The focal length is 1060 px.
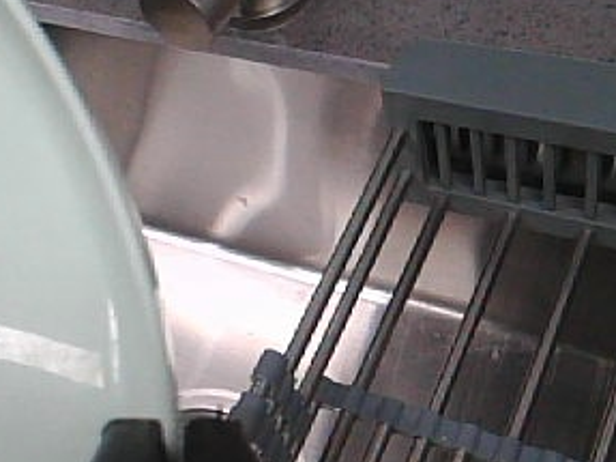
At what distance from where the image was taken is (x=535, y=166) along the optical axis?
50.6 cm

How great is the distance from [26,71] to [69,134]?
0.037ft

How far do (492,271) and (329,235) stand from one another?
0.138 metres

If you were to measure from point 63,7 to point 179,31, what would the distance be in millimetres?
118

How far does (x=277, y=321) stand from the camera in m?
0.662

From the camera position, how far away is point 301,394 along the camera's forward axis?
461mm

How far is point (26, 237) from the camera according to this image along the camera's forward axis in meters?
0.152

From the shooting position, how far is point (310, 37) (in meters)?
0.519

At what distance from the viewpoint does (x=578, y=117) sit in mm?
457

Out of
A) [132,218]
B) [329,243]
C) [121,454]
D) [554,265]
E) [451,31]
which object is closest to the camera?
[121,454]

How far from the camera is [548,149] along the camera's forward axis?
1.575 ft

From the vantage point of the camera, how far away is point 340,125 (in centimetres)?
54.1

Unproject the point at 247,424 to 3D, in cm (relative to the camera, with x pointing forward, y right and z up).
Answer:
(41.7, -2.3, -7.5)

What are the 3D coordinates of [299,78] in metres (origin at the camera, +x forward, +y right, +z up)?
(0.525, -0.004, 0.075)

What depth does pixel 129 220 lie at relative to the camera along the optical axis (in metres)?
0.144

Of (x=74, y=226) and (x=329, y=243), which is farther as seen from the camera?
(x=329, y=243)

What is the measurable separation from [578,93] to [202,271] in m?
0.303

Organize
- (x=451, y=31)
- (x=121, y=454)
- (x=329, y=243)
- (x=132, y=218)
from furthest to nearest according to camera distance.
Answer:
1. (x=329, y=243)
2. (x=451, y=31)
3. (x=132, y=218)
4. (x=121, y=454)

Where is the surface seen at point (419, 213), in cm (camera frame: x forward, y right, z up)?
(55.1, 5.6, 0.9)

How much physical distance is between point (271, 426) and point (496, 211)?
0.550 feet

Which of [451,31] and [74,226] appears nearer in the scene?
[74,226]

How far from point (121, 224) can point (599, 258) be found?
0.415 metres

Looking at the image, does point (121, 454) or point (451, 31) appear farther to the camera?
point (451, 31)
